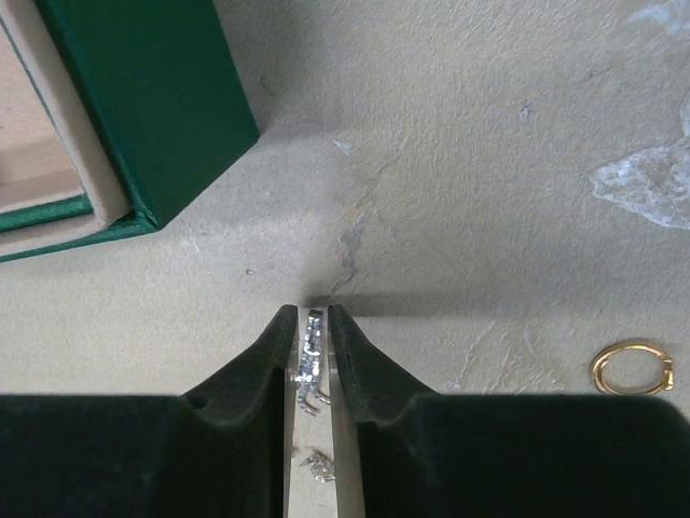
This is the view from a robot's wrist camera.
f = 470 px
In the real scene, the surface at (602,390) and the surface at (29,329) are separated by 21.6 cm, point to point.
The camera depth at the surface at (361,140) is 12.6 cm.
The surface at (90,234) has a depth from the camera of 7.7 cm.
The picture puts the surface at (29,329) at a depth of 18.4 cm.
